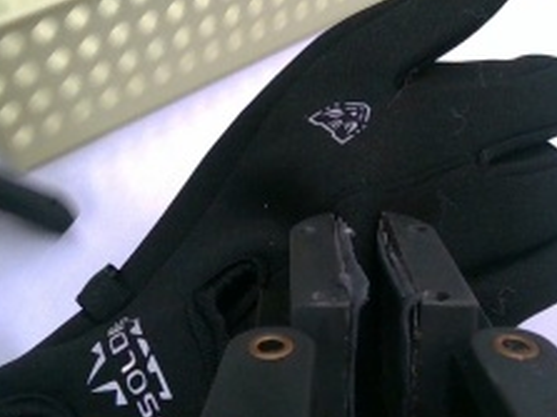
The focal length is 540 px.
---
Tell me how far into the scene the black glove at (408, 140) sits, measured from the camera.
11.7 centimeters
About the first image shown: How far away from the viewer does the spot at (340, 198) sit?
11.0 centimeters
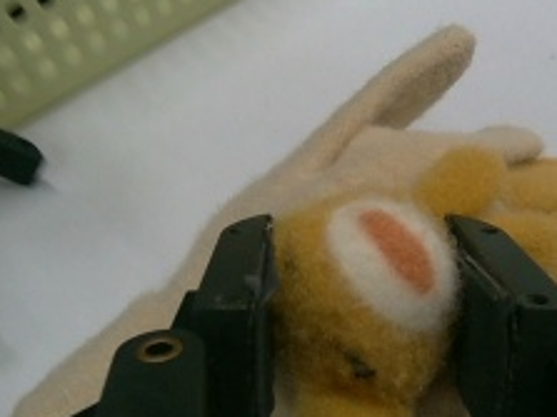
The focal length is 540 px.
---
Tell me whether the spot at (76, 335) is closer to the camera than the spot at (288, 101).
Yes
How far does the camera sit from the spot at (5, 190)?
26.6 centimeters
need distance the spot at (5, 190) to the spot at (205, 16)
15.6 centimeters
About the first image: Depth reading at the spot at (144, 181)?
27.7 centimeters
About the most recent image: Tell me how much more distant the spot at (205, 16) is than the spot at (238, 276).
25.9 centimeters
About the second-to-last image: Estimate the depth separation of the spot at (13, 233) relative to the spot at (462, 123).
14.3 centimeters
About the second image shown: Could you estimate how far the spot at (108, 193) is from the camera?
25.5 centimeters
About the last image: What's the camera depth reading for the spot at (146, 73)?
31.1 centimeters
